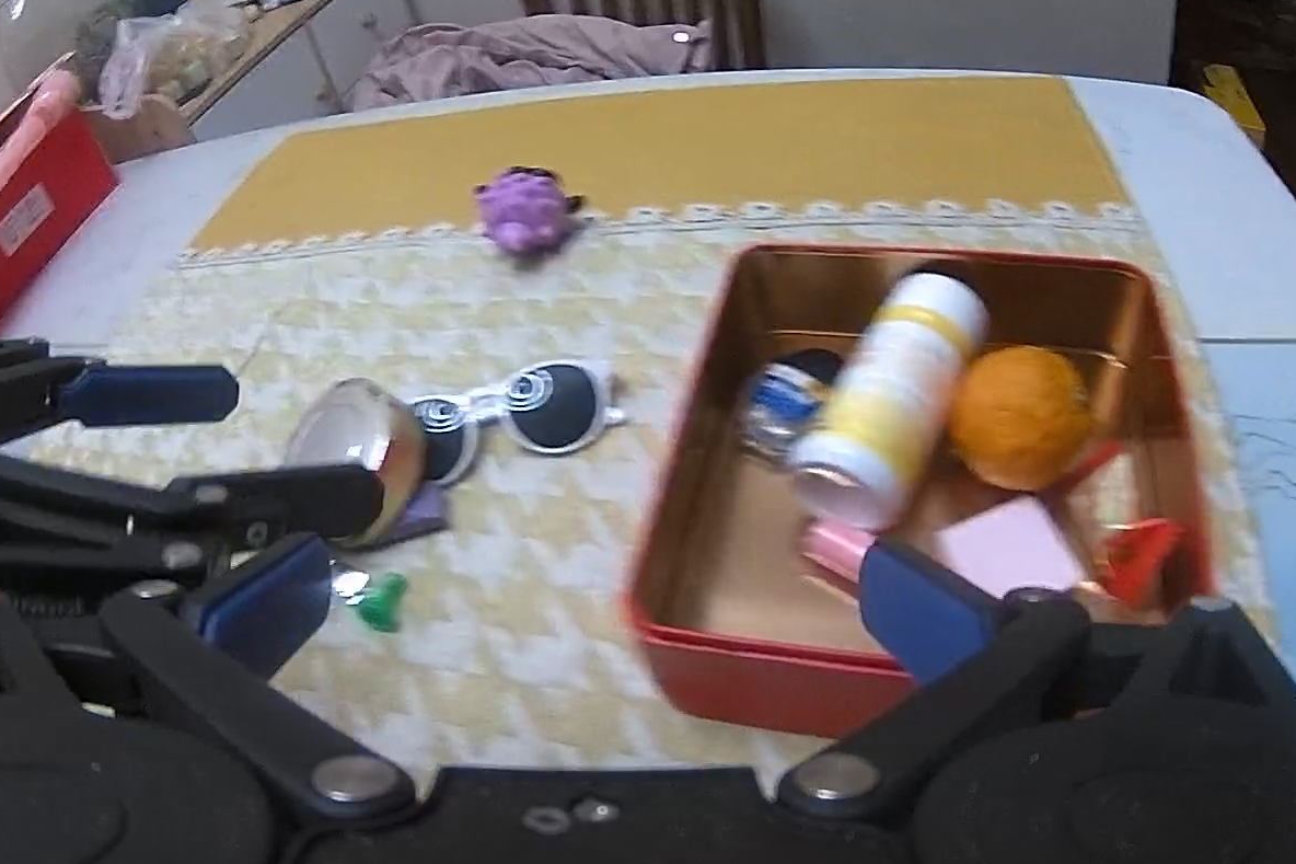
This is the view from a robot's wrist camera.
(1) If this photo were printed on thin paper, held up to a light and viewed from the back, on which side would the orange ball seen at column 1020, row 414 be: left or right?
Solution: left
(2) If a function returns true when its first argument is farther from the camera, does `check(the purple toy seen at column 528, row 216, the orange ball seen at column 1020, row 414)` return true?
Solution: yes
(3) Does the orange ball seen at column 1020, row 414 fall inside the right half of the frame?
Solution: yes
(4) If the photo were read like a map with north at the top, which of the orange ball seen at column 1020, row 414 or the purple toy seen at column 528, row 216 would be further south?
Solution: the orange ball
